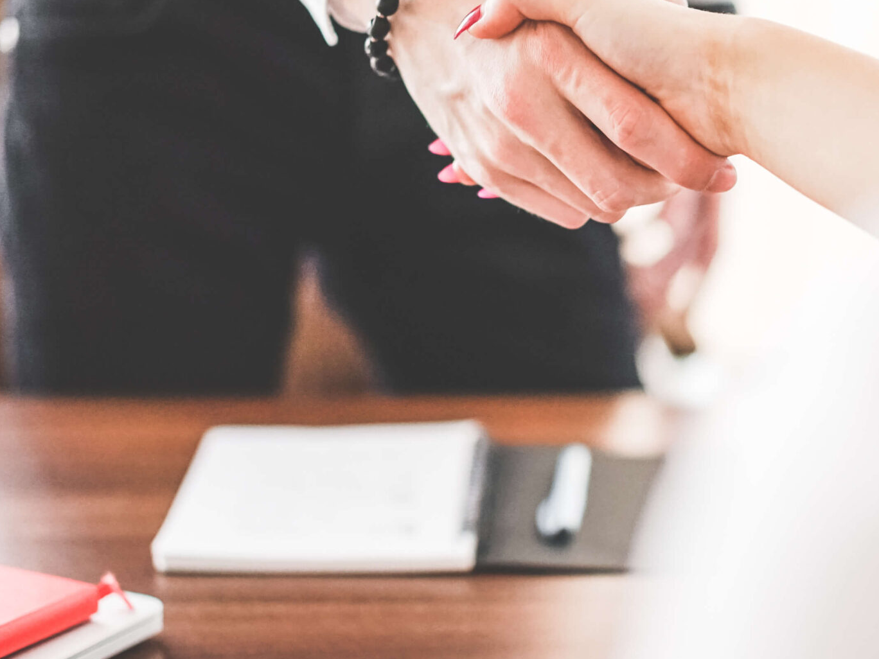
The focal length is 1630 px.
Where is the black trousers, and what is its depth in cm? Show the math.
Pixel: (250, 184)
Endpoints: (9, 65), (631, 385)
Size in the image = √((631 − 9)² + (385 − 65)²) = 699 px
Actual size ≈ 44.2 cm
Depth = focal length × actual size ÷ size in the image = 1630 × 44.2 ÷ 699 = 103.1 cm
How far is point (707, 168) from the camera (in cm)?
74.6
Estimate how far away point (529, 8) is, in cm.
74.6
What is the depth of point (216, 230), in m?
1.03
